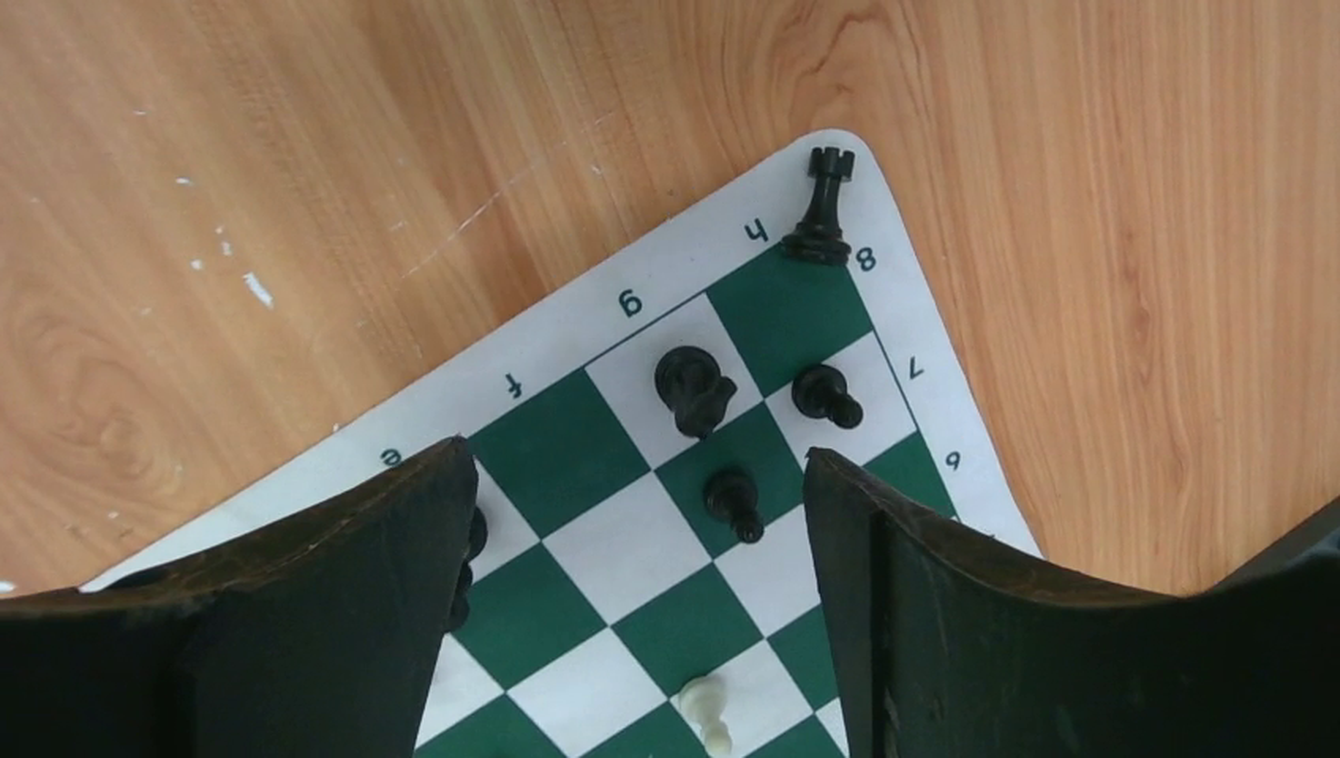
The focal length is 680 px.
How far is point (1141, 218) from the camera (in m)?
0.202
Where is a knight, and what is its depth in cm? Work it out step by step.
Location: (696, 387)
Edges: (669, 409), (719, 368)
Size in the image = sqrt((719 - 669)^2 + (409 - 368)^2) = 65 px
Actual size: about 1.7 cm
Depth = focal length * actual size / size in the image = 680 * 1.7 / 65 = 17.8 cm
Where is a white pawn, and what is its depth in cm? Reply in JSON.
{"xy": [711, 711], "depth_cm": 22.0}
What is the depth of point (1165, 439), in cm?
23.2
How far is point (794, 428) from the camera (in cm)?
19.8
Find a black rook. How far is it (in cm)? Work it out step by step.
Location: (822, 206)
Edges: (815, 262), (821, 147)
Size in the image = sqrt((821 - 815)^2 + (262 - 147)^2) = 115 px
Actual size: about 2.8 cm
Depth = focal length * actual size / size in the image = 680 * 2.8 / 115 = 16.6 cm
